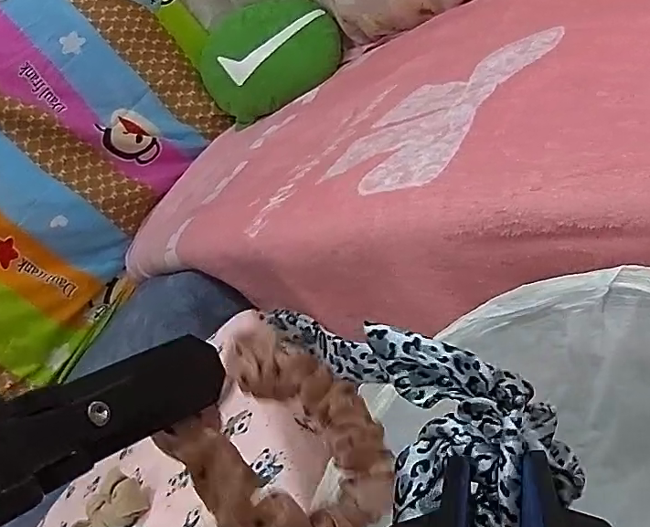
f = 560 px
Query: quick check: the surface at (x=56, y=4) or the surface at (x=369, y=274) closer to cam? Use a full sentence.
Result: Comparing the surface at (x=56, y=4) and the surface at (x=369, y=274), the smaller distance from the camera belongs to the surface at (x=369, y=274).
Query: Give the 3D distance separating the surface at (x=56, y=4) and the surface at (x=583, y=184). [centimeters] Use a full sentence.
Result: The surface at (x=583, y=184) lies at a distance from the surface at (x=56, y=4) of about 127.8 cm.
Query: I'd like the distance from the camera to the surface at (x=283, y=287). [centimeters] Use a full sentence.
Result: In this image, the depth of the surface at (x=283, y=287) is roughly 67.0 cm.
Query: Which is at a greater distance from the camera, the surface at (x=161, y=152) or the surface at (x=583, y=184)? Use a full sentence.
Result: Of the surface at (x=161, y=152) and the surface at (x=583, y=184), the one with the larger depth is the surface at (x=161, y=152).
